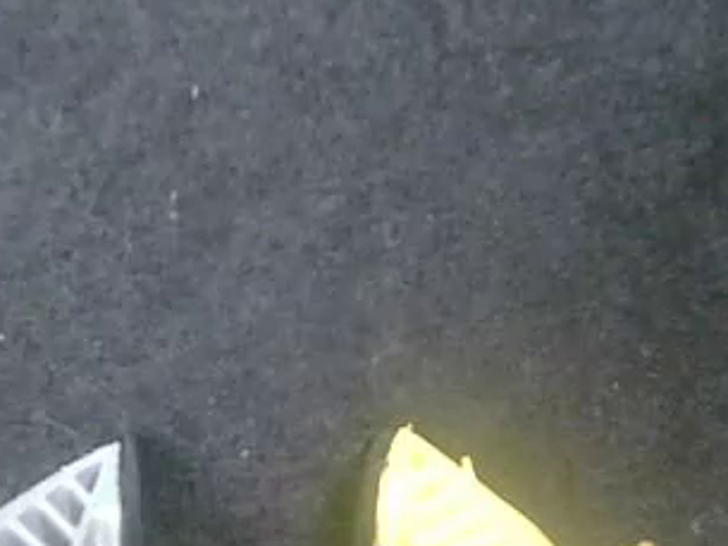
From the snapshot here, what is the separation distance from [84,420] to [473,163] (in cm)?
5.2

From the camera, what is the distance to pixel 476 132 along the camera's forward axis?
12.2 centimetres

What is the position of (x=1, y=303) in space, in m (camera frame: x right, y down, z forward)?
(-0.039, 0.003, 0.115)

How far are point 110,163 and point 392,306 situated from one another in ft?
0.115

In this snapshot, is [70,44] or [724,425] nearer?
[70,44]

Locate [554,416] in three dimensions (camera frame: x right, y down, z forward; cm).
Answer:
(2.2, 1.7, 13.0)

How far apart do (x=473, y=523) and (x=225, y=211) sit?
42 millimetres

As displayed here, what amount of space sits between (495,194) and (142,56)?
0.042 m

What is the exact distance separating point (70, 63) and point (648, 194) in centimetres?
6.5

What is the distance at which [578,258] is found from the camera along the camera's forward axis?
5.01 inches

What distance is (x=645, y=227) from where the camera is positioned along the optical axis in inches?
5.03

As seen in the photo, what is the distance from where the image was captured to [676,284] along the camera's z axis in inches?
5.12

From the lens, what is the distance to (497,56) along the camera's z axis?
12.1 centimetres

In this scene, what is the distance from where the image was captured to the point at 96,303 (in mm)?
117

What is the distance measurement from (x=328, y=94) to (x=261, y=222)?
1.6 cm

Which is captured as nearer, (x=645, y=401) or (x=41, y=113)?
(x=41, y=113)

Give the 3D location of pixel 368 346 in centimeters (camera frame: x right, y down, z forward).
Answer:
(0.1, 0.8, 12.4)

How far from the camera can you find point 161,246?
117 millimetres

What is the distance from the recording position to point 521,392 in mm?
129

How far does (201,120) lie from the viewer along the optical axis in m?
0.115

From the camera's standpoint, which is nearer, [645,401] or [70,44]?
[70,44]
